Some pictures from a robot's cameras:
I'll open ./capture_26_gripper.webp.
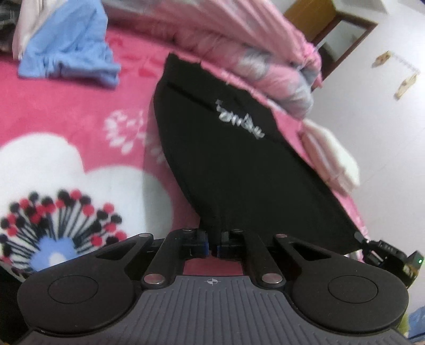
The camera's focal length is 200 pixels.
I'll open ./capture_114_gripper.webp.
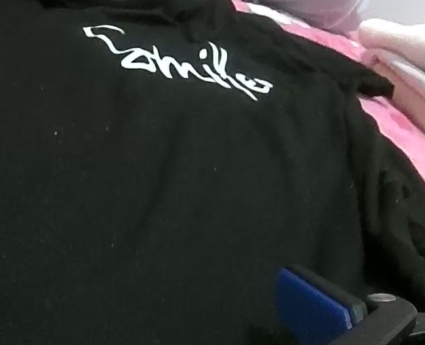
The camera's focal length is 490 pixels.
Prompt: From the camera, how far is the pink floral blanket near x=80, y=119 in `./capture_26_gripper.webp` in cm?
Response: 18.8

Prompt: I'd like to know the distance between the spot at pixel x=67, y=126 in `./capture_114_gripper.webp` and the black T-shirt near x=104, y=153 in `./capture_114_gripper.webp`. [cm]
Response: 2.5

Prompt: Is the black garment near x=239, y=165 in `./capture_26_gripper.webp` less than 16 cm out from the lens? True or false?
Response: false

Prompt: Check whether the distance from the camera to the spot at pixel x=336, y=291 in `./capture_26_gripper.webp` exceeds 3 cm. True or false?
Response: true

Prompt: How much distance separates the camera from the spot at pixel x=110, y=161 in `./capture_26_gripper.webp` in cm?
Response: 18.7

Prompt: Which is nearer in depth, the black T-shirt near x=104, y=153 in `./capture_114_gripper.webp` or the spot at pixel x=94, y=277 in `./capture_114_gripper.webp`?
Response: spot at pixel x=94, y=277 in `./capture_114_gripper.webp`

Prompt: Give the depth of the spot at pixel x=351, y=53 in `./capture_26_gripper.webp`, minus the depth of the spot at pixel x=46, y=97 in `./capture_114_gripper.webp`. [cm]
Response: 125.9

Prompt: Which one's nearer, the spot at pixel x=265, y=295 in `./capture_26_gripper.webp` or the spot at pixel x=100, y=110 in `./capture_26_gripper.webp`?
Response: spot at pixel x=265, y=295 in `./capture_26_gripper.webp`

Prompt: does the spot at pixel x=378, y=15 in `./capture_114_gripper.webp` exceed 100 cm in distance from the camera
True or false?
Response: true

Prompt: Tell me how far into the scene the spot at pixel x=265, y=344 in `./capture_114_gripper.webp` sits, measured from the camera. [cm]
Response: 15.1

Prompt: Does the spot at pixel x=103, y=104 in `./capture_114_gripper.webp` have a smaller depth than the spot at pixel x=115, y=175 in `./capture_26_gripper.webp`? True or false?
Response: false

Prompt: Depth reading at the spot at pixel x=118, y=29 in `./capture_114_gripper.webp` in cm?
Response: 37.5

